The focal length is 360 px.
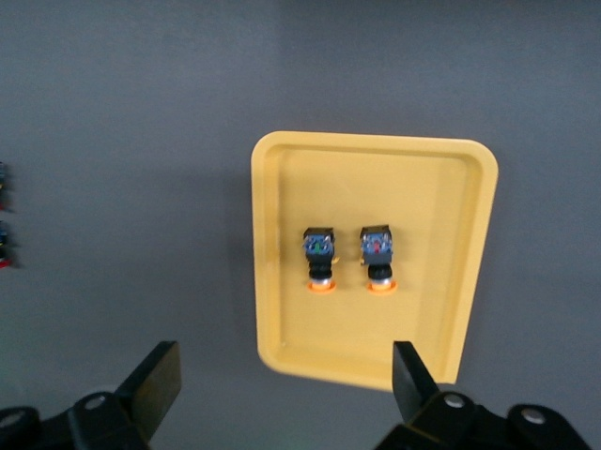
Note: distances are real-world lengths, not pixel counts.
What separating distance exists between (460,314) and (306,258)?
0.644 feet

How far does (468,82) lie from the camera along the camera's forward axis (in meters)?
0.375

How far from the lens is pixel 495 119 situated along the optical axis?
1.248ft

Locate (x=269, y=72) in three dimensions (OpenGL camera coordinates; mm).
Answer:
(-39, 176, -415)

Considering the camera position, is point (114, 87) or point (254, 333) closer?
point (114, 87)

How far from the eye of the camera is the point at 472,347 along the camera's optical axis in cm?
47.1

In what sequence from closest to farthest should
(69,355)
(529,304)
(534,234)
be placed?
(534,234), (529,304), (69,355)

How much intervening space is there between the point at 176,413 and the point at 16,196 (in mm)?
444

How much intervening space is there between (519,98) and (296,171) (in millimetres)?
250

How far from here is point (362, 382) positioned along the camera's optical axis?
49.8 centimetres

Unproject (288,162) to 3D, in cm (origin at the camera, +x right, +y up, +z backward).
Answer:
(-1.7, 7.7, -44.0)

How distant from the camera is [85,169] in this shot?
51.3 cm

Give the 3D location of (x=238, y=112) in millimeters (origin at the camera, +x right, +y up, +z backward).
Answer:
(-77, 138, -437)

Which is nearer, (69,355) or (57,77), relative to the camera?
(57,77)

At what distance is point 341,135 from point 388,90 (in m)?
0.071

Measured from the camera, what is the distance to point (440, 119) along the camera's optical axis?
39.1cm

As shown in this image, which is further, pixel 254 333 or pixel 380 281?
pixel 254 333

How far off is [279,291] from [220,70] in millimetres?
291

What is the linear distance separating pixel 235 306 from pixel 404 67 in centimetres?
38.3

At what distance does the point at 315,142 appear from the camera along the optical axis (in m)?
0.402

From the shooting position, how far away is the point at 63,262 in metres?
0.579

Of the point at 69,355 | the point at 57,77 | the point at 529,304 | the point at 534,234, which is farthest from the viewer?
the point at 69,355

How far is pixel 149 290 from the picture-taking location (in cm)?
55.8
